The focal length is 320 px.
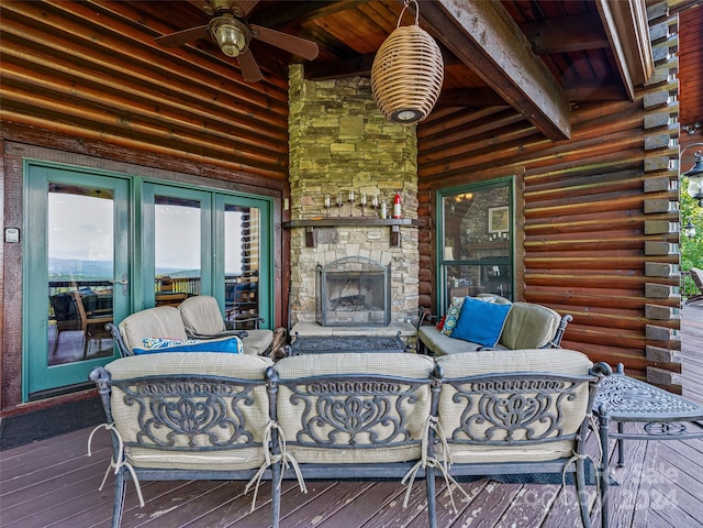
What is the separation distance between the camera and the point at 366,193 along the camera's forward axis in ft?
14.6

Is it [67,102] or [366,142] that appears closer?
[67,102]

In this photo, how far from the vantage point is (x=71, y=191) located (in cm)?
314

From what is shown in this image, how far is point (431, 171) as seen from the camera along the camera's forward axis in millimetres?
4629

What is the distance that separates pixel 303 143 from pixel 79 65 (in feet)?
7.84

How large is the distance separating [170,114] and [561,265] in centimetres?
468

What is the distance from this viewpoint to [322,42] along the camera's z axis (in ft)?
13.0

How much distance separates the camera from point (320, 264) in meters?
4.42

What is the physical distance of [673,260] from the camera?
281cm

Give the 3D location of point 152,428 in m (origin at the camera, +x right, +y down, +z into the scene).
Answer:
(-0.83, 0.69, 1.33)

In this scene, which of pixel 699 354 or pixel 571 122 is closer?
pixel 571 122

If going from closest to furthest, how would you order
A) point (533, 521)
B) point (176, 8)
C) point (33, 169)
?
1. point (533, 521)
2. point (33, 169)
3. point (176, 8)

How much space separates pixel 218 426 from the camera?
1.31 meters

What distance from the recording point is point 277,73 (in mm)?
4426

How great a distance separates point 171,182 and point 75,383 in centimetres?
228

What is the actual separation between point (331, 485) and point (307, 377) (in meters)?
0.94

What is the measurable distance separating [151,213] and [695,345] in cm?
734

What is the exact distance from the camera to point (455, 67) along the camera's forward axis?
3.71m

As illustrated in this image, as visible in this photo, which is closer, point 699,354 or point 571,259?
point 571,259

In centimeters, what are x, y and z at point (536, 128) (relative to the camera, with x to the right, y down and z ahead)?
(203, -149, 348)

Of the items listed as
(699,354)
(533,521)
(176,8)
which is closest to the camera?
(533,521)

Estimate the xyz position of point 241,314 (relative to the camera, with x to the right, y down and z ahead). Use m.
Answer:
(-1.55, 0.70, 4.45)

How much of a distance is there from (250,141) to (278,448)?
3.99m
